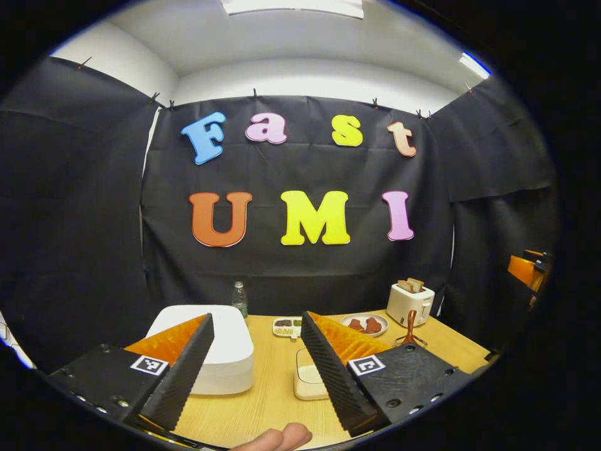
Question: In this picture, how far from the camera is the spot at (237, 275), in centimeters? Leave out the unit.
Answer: 86.0

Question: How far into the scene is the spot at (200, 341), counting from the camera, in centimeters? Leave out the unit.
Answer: 9.2

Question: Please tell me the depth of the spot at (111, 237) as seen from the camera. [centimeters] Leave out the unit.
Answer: 57.2

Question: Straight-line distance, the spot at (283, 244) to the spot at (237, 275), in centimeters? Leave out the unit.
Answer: 27.1

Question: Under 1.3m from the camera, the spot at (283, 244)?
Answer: Yep

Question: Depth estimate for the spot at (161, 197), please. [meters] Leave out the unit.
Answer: 0.814

